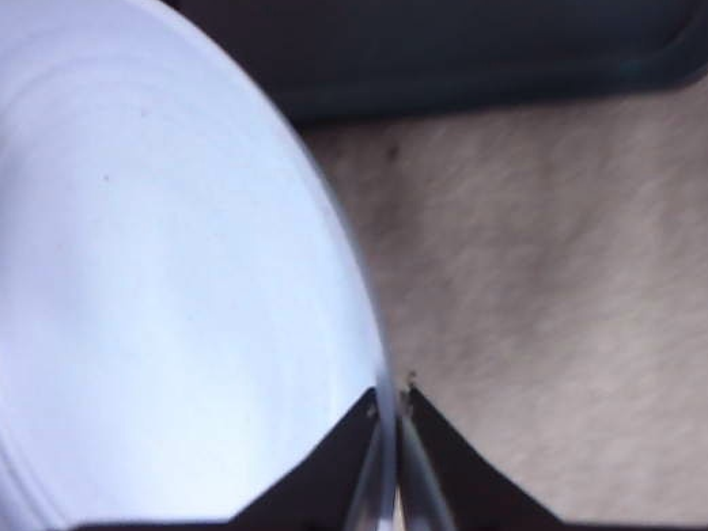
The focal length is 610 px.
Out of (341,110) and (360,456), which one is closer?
(360,456)

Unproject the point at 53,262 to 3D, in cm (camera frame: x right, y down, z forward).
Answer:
(-9.1, -0.1, 19.3)

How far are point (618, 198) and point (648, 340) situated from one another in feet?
0.15

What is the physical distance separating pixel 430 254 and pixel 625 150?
75 mm

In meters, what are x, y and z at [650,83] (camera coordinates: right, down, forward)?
(0.091, -0.056, 0.186)

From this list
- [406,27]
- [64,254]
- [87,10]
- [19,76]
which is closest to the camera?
[87,10]

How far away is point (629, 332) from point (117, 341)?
0.16m

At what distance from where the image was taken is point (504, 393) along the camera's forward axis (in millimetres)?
214

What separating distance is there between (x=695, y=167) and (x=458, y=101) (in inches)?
3.13

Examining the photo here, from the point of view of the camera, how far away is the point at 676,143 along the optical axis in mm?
187

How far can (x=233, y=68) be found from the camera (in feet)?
0.41

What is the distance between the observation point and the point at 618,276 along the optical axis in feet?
0.64

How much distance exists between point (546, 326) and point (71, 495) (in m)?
0.17

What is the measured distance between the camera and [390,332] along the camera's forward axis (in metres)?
0.23

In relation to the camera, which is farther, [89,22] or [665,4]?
[665,4]

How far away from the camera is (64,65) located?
0.16m

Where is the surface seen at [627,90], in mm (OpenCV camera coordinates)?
(85, -55, 190)

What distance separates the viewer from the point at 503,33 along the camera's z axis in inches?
8.16

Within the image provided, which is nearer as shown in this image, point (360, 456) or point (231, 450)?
point (360, 456)

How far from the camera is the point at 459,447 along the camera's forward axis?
0.10 m

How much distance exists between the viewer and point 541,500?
0.21 metres

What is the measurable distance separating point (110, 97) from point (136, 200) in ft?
0.09

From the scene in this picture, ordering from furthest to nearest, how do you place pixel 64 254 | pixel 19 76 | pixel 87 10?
pixel 64 254 > pixel 19 76 > pixel 87 10
